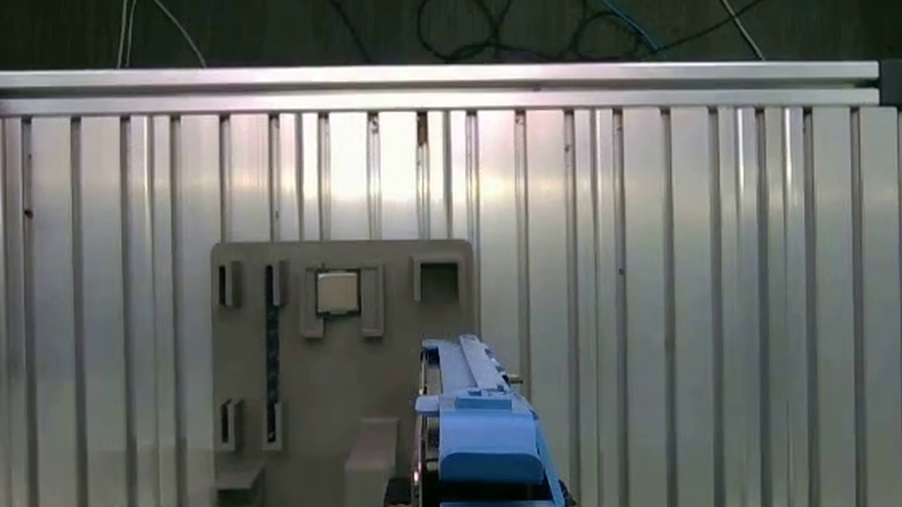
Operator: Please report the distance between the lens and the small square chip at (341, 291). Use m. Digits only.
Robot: 0.50
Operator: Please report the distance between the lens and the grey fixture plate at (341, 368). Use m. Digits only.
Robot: 0.50
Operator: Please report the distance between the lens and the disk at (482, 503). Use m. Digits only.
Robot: 0.11
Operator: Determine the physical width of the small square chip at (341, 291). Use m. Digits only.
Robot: 0.03
